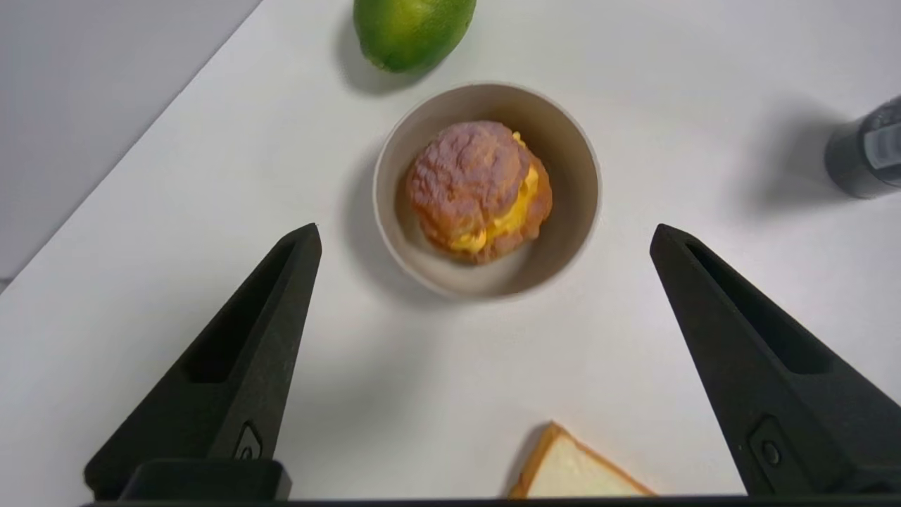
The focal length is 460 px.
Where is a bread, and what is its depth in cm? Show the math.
Pixel: (480, 196)
Edges: (447, 127), (509, 251)
Apparent size = sqrt((509 - 447)^2 + (251 - 127)^2) = 139 px
True size ≈ 8.3 cm
Depth = focal length * true size / apparent size = 460 * 8.3 / 139 = 27.5 cm
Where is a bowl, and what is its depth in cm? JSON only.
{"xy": [502, 103], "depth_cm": 28.1}
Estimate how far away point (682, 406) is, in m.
0.274
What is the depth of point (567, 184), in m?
0.284
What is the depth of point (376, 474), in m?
0.286
